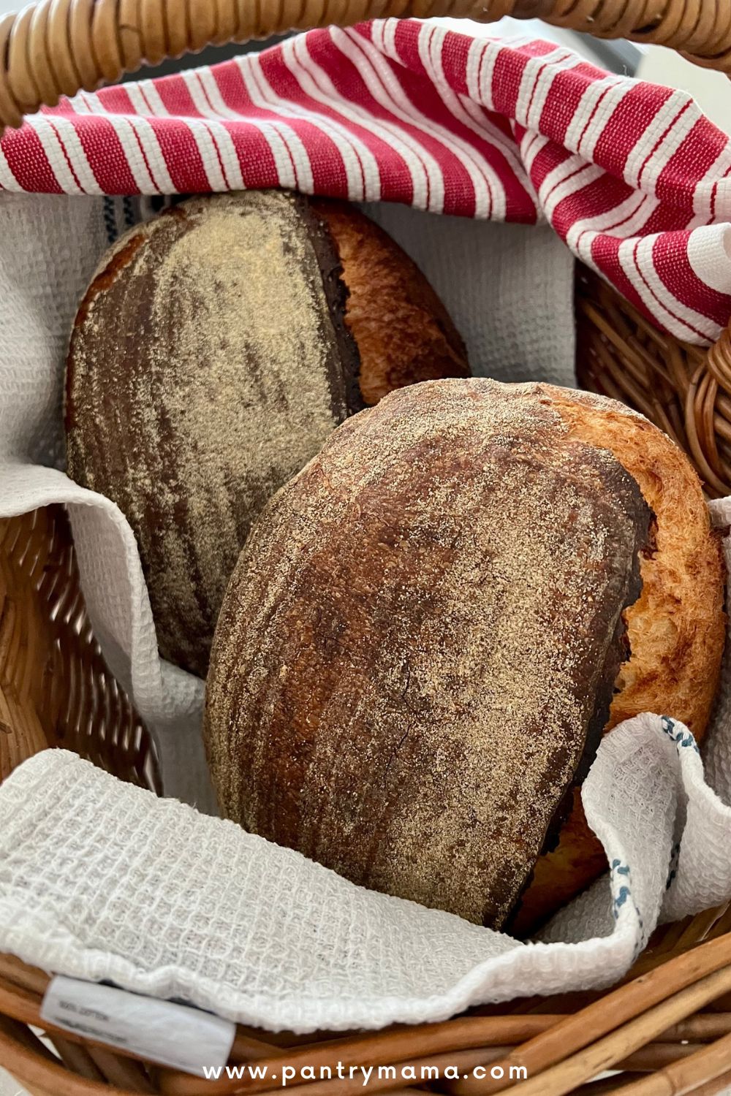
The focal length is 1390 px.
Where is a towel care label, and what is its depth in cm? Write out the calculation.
Position in the image: (139, 1024)
Endpoints: (45, 997), (229, 1050)
Apparent span = sqrt((229 - 45)^2 + (1050 - 997)^2) = 191 px
Physical span ≈ 5.6 cm
Distance = focal length * physical span / apparent span = 1390 * 5.6 / 191 = 40.8 cm
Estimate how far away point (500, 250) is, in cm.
72.6
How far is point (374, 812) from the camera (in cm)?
51.9
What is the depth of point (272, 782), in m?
0.542
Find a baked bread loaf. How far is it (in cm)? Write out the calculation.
Position in the image: (234, 375)
Endpoints: (158, 641), (342, 204)
Apparent span = sqrt((342 - 158)^2 + (641 - 204)^2) = 474 px
Physical span ≈ 21.6 cm
Distance = focal length * physical span / apparent span = 1390 * 21.6 / 474 = 63.3 cm
